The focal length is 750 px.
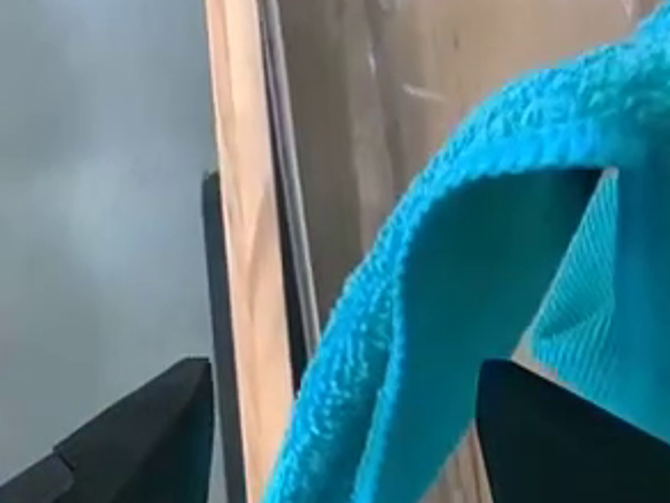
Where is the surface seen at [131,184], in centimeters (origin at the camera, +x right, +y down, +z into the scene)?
(-34.3, -11.2, 123.5)

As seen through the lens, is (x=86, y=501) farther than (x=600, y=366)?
No

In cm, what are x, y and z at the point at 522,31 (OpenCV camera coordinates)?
(5.4, -6.4, 22.1)

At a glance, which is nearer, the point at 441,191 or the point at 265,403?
the point at 441,191

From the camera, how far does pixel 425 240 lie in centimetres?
10.4

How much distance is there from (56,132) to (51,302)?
29.8cm

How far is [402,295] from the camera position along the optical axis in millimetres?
105

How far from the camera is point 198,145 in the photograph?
1.204 m

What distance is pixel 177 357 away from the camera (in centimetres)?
120.5

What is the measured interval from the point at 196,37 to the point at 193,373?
119.2 cm

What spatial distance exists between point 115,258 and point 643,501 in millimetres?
1239

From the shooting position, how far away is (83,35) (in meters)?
1.269

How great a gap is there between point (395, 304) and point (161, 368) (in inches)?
45.66

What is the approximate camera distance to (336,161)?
0.760ft

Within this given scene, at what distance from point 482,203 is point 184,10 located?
1.206 metres

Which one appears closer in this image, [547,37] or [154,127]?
[547,37]

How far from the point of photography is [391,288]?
0.347 feet

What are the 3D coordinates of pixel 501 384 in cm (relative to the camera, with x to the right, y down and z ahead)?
(2.2, 1.7, 9.8)

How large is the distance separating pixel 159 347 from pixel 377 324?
1.153 m

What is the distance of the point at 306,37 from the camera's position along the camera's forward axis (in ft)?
0.761

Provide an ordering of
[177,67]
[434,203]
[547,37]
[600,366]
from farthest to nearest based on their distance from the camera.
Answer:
1. [177,67]
2. [547,37]
3. [600,366]
4. [434,203]

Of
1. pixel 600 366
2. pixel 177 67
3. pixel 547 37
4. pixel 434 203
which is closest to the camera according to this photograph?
pixel 434 203

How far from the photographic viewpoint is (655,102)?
11.0 centimetres
